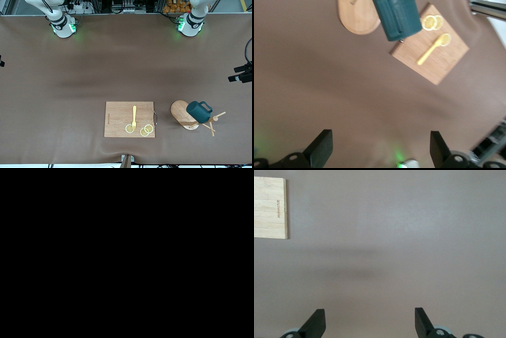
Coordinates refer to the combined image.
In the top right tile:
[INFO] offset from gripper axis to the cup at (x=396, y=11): Right 1.8cm; up 16.7cm.
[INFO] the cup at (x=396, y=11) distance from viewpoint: 29.4cm.
